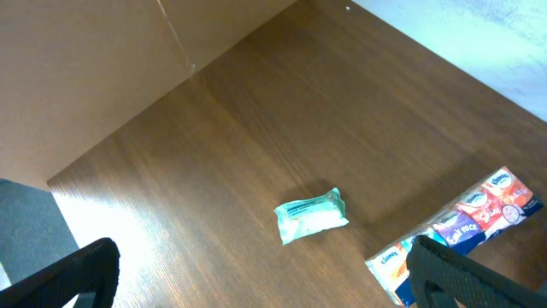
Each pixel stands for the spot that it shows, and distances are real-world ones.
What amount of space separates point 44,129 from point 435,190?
0.713 m

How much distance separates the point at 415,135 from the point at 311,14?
39.3cm

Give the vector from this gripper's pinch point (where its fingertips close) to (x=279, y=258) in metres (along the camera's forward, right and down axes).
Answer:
(0.374, 0.011, 0.142)

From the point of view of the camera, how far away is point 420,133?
1.745 feet

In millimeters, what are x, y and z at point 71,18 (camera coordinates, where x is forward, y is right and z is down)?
(414, -306, -206)

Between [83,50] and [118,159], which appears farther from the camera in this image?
[118,159]

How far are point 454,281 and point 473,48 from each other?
2.033 ft

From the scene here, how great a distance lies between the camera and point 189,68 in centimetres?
63.1

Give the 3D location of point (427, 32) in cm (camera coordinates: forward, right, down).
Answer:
(58.4, 32.6, -26.1)

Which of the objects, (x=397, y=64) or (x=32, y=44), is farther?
(x=397, y=64)

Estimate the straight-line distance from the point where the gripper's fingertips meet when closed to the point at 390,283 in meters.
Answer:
0.372

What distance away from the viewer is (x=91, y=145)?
59.0cm

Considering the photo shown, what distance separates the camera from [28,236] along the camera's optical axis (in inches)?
55.99

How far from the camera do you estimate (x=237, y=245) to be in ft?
1.594

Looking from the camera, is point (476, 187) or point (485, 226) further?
point (476, 187)

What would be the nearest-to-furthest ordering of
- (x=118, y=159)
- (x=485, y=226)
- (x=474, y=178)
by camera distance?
1. (x=485, y=226)
2. (x=474, y=178)
3. (x=118, y=159)

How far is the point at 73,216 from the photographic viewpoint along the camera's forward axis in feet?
1.774

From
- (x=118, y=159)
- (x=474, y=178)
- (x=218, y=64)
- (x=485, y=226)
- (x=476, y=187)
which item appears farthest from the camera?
(x=218, y=64)

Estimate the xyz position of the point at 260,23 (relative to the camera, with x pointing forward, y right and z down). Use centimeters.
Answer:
(68.1, -3.4, -32.3)

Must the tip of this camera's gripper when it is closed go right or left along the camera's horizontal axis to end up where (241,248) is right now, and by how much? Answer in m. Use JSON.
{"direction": "left", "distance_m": 0.056}

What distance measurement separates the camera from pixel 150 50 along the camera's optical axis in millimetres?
538

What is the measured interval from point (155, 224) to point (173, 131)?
19.6cm

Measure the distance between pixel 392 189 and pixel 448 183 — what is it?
9.8 centimetres

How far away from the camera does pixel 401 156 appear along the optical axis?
518 mm

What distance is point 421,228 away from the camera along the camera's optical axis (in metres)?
0.422

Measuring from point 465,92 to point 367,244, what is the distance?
371 millimetres

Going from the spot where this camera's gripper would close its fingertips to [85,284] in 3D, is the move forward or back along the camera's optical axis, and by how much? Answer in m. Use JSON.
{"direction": "back", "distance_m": 0.019}
